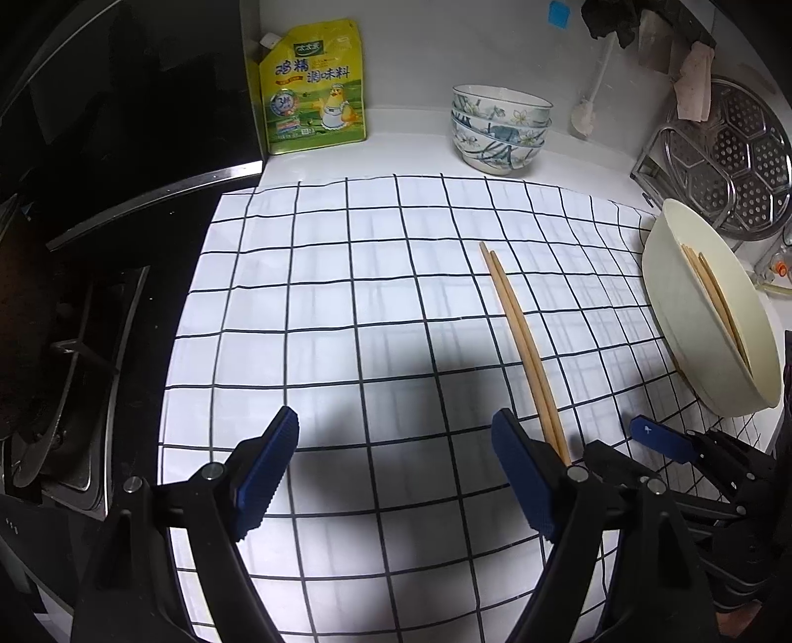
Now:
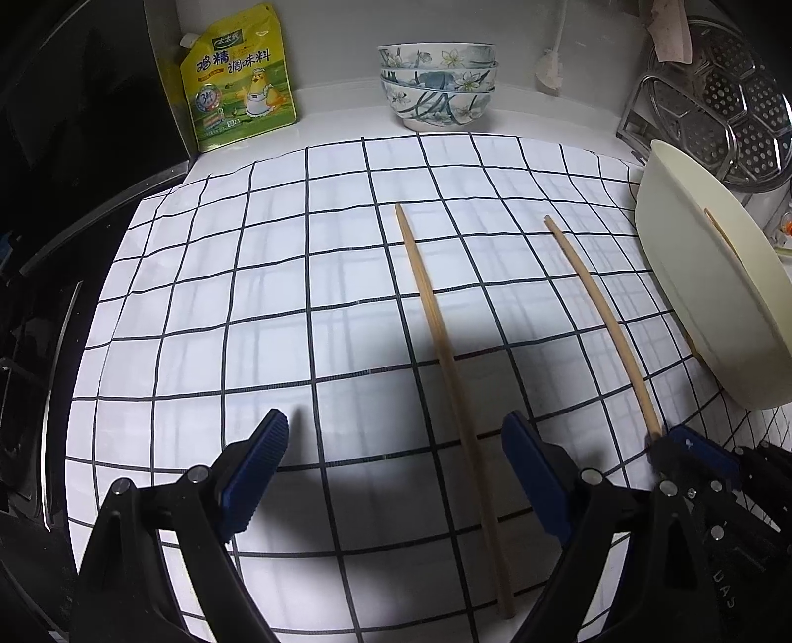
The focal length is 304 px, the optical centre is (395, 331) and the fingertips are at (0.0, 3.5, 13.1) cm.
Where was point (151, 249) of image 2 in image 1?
[248, 246]
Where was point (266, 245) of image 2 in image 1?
[376, 262]
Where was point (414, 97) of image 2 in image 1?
[483, 144]
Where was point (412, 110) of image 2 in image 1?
[478, 153]
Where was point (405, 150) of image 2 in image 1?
[475, 192]
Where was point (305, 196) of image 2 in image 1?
[401, 222]
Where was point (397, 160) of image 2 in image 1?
[470, 200]
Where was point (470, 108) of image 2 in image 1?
[525, 158]
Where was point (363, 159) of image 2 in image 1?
[443, 195]
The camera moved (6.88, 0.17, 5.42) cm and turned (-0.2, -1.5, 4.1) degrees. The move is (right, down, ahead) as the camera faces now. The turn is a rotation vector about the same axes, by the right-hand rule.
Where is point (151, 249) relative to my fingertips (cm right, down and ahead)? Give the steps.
In image 1: (248, 246)
Lens distortion: too large to triangulate
Depth ~ 17.3 cm
Right of the camera ~ -19.0 cm
Down from the camera ~ -6.5 cm
From the fingertips = (right, down, depth) - fingertips = (-19.0, -6.5, 17.3) - (0.0, 3.5, 13.1) = (-19.0, -10.0, 4.2) cm
Would closing now pinch that exact spot? no
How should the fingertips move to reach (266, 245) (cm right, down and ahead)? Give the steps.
In image 1: (376, 262)
Lens distortion: too large to triangulate
Depth ~ 17.4 cm
Right of the camera ~ -8.1 cm
Down from the camera ~ -5.5 cm
From the fingertips = (right, down, depth) - fingertips = (-8.1, -5.5, 17.4) - (0.0, 3.5, 13.1) = (-8.1, -9.0, 4.3) cm
Would closing now pinch that exact spot? no
